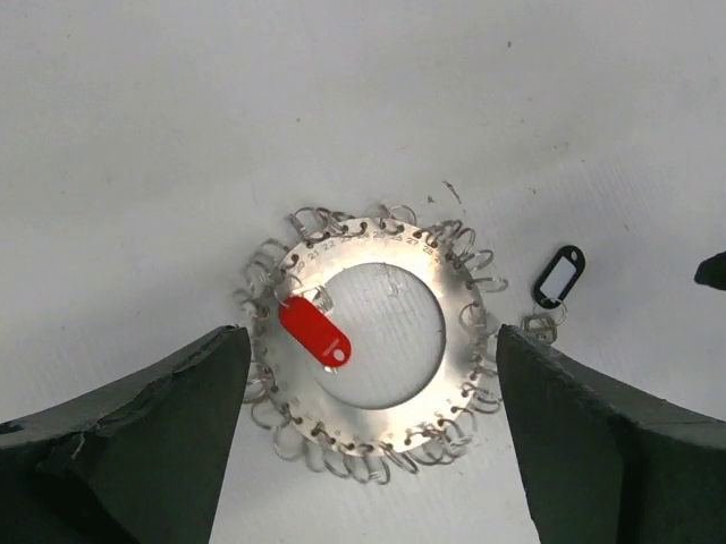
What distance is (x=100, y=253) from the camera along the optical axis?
0.27 meters

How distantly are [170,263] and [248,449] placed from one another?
0.11 m

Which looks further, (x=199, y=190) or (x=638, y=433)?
(x=199, y=190)

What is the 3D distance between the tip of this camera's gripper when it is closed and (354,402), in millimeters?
146

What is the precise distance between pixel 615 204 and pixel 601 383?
0.851ft

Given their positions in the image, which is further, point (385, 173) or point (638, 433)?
point (385, 173)

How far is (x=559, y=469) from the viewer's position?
0.320ft

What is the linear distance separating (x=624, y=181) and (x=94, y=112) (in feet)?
1.08

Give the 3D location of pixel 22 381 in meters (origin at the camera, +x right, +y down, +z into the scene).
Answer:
(-0.181, 0.058, 0.263)

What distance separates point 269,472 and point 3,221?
0.653ft

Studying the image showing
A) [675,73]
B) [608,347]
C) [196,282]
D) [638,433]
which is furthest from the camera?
[675,73]

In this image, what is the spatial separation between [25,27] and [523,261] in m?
0.32

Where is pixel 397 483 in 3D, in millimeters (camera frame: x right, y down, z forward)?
(20, 122, 282)

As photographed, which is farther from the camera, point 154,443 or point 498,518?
point 498,518

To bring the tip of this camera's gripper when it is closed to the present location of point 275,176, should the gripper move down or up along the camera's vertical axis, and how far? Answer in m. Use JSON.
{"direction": "up", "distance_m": 0.076}

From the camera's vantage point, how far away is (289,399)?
0.28 m

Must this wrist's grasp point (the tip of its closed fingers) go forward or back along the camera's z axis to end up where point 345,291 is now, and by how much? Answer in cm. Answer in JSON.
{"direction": "forward", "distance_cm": 14.0}

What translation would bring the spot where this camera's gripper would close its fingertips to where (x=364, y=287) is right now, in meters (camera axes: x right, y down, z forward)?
(-0.001, -0.011, 0.142)

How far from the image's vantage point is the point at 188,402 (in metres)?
0.10

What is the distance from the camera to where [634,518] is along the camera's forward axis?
2.72 inches

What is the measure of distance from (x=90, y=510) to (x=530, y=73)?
13.09 inches

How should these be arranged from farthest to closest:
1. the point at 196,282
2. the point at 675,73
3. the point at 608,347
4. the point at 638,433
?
the point at 675,73 > the point at 608,347 > the point at 196,282 > the point at 638,433

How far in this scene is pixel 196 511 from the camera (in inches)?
4.31

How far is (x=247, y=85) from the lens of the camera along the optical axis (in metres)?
0.29

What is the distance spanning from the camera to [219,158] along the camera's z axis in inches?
11.30

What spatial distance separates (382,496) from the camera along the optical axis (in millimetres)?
281

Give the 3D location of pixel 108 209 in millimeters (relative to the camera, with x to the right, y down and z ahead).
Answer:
(-142, -35, 276)
